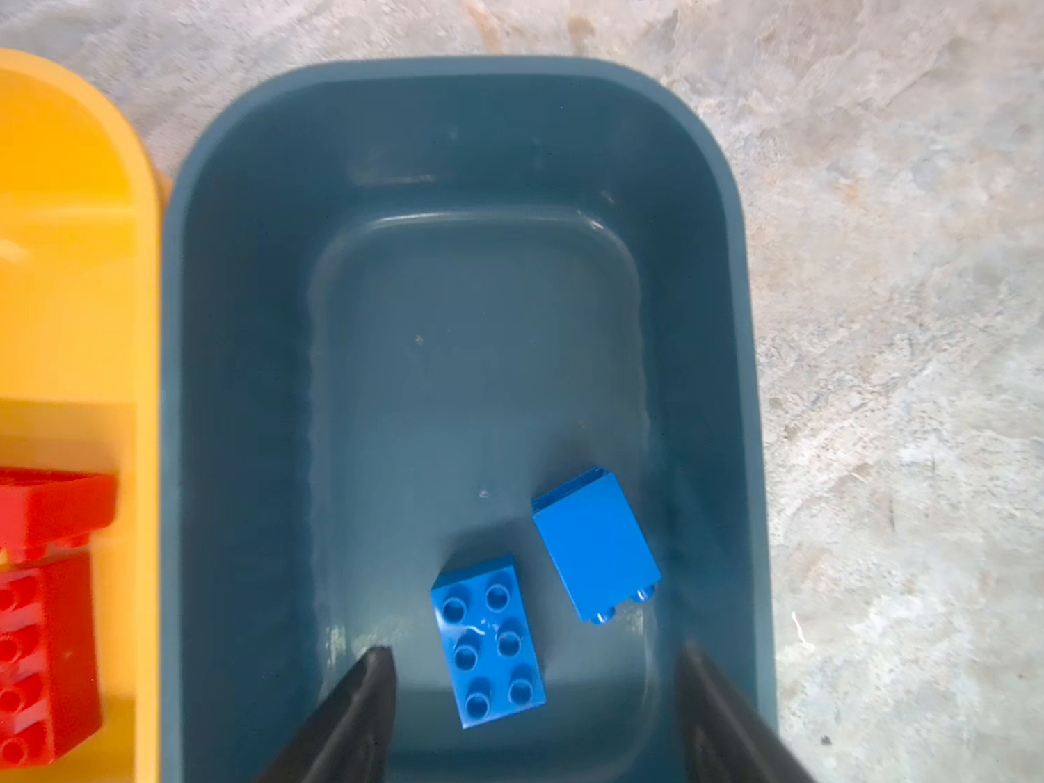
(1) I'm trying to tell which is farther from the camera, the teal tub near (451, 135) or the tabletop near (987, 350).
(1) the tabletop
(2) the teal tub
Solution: (1) the tabletop
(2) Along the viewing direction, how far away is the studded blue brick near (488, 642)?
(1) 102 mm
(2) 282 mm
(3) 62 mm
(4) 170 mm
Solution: (4) 170 mm
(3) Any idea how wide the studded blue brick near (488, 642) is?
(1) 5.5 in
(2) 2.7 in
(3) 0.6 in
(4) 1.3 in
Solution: (4) 1.3 in
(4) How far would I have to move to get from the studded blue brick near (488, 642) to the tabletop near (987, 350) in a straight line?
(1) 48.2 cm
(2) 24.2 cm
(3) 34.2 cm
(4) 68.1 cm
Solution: (2) 24.2 cm
